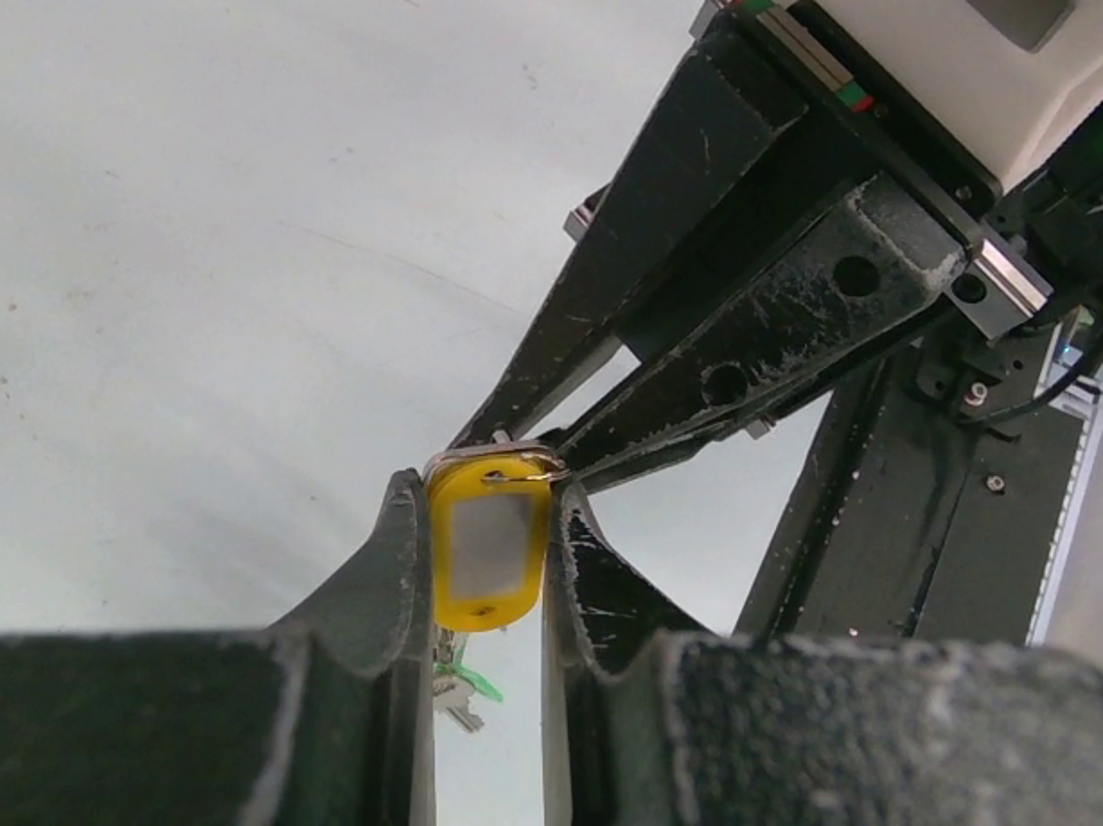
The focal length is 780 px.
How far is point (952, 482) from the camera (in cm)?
45.2
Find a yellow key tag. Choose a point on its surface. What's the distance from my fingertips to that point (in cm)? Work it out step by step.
Where the fingertips would meet: pixel (500, 495), depth ≈ 14.9 cm
Yellow key tag: pixel (484, 480), depth ≈ 12.9 cm
Forward = object depth - fingertip depth = 12.9 - 14.9 = -2.0 cm
Right of the fingertips ≈ -0.2 cm
Down from the fingertips ≈ -0.5 cm
Distance = √(forward² + right² + down²) = √((-2.0)² + (-0.2)² + (-0.5)²) = 2.1 cm
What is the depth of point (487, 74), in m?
0.54
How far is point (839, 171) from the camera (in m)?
0.13
